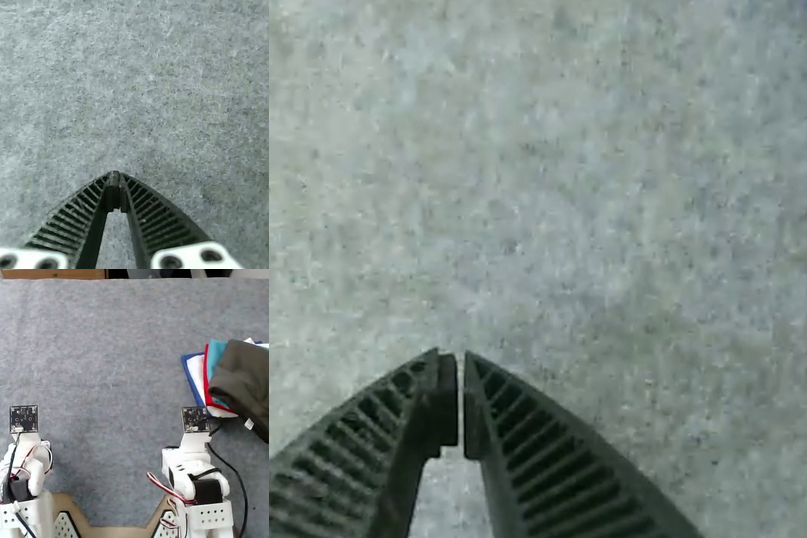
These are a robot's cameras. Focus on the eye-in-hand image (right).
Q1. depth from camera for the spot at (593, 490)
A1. 94 mm.

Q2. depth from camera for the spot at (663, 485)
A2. 134 mm.

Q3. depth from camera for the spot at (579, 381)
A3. 137 mm.

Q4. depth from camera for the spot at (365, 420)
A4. 107 mm.

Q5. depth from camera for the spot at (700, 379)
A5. 136 mm.

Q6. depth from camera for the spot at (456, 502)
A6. 134 mm.

